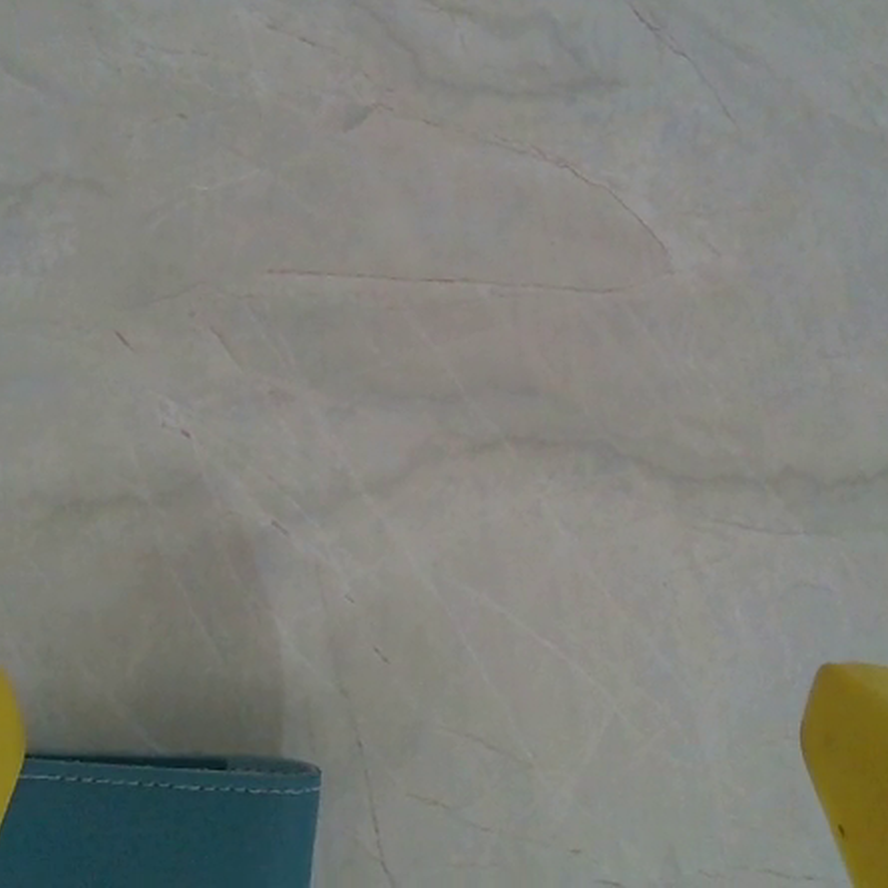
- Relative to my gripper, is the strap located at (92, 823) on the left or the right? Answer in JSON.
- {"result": "left"}
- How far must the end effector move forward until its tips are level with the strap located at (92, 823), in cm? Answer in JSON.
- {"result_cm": 3.2}
